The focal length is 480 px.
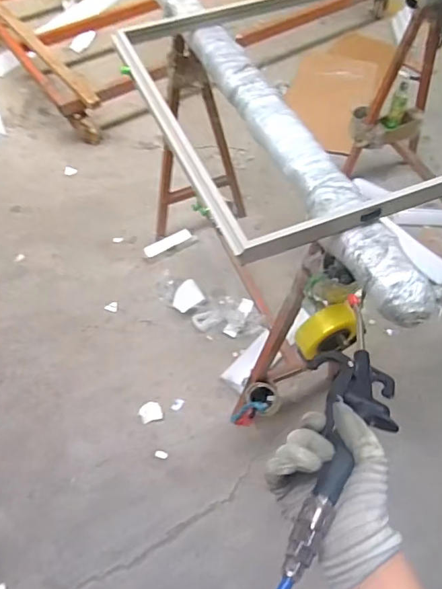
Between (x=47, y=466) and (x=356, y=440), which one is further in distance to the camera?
(x=47, y=466)

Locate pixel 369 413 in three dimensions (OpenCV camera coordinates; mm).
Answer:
(132, 106, 417)

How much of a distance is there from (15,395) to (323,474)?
1424 millimetres

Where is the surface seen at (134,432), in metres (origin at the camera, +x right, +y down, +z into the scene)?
(-0.273, 0.436, 1.492)

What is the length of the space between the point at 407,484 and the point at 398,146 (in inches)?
52.44

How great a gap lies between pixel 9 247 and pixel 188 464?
45.16 inches

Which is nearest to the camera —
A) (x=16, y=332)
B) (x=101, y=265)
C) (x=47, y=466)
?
(x=47, y=466)

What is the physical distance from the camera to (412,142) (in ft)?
6.82

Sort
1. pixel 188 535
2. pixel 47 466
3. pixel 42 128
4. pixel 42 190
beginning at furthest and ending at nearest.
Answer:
pixel 42 128, pixel 42 190, pixel 47 466, pixel 188 535

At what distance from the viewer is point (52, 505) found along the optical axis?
137.5cm

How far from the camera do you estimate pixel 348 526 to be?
0.35 metres

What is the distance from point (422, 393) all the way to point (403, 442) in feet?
0.62

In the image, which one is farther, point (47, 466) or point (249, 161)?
point (249, 161)

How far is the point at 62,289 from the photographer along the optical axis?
1848mm

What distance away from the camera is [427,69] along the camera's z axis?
1.76m

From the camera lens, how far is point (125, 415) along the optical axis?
1524 mm

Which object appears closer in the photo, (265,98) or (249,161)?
(265,98)

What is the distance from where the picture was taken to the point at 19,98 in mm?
2608

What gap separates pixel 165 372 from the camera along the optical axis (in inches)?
62.96

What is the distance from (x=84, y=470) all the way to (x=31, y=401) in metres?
0.31

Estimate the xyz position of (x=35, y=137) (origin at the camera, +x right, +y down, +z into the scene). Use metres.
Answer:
(-0.888, -0.747, 2.389)

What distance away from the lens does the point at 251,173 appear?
2.15m

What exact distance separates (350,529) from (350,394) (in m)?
0.13
